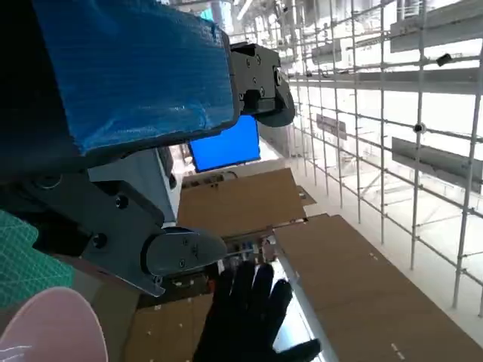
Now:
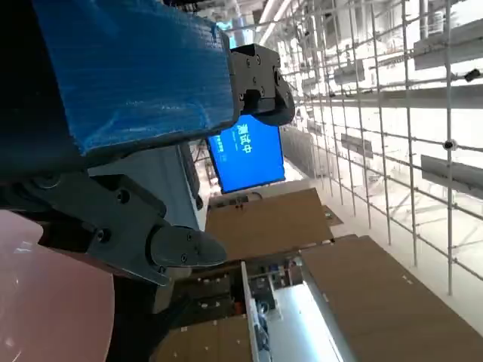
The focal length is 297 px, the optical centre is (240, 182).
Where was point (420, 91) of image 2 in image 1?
[394, 74]
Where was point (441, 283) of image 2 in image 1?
[405, 259]
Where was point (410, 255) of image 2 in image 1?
[377, 233]
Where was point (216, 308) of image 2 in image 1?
[191, 286]
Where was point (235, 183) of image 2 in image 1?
[209, 163]
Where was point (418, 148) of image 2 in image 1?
[389, 130]
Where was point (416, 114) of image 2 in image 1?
[389, 96]
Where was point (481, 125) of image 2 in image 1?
[448, 110]
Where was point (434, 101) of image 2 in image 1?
[407, 84]
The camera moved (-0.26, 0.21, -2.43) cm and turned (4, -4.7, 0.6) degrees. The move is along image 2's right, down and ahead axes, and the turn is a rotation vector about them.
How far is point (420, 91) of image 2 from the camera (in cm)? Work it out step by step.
Same point in image 1: (394, 74)
Lens distortion: small
With the camera's turn undone = (394, 74) rotated by (-4, 4.7, -0.6) degrees = (421, 91)
Disparity in x = 421 - 420 = 1 px, too small to triangulate
Depth ≈ 301.6 cm
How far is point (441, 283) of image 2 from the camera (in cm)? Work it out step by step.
Same point in image 1: (405, 259)
Lens distortion: small
With the camera's turn undone = (405, 259) rotated by (-4, 4.7, -0.6) degrees = (444, 284)
Disparity in x = 444 - 441 = 3 px, too small to triangulate
Depth ≈ 291.9 cm
